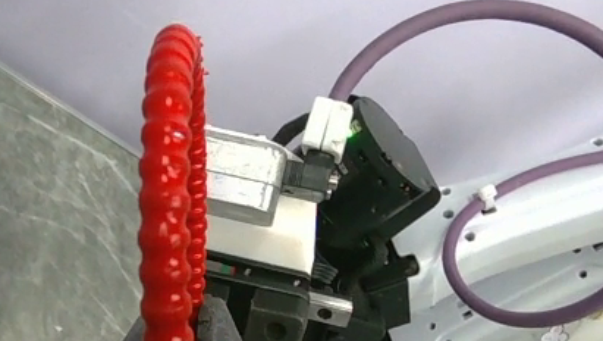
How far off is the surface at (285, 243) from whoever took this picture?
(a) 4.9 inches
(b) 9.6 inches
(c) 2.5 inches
b
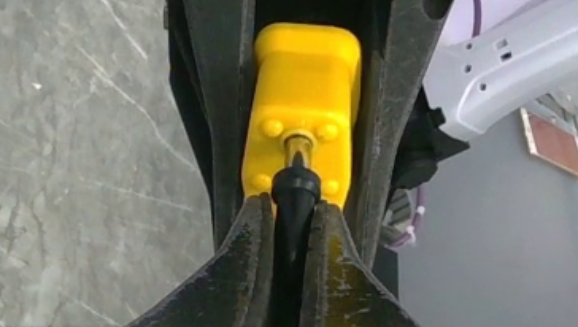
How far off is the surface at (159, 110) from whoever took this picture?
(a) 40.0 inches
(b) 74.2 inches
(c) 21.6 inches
c
